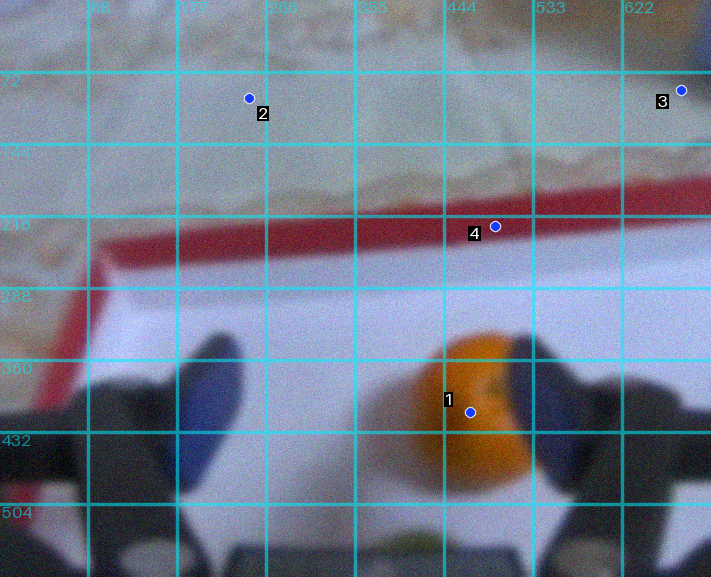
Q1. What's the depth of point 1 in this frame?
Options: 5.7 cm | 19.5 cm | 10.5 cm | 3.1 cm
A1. 19.5 cm

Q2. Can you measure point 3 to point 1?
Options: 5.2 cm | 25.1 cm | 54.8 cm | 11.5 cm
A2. 25.1 cm

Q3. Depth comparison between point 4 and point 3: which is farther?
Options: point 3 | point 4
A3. point 3

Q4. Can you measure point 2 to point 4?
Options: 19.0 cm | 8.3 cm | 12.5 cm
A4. 19.0 cm

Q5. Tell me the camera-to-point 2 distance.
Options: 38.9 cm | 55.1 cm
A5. 38.9 cm

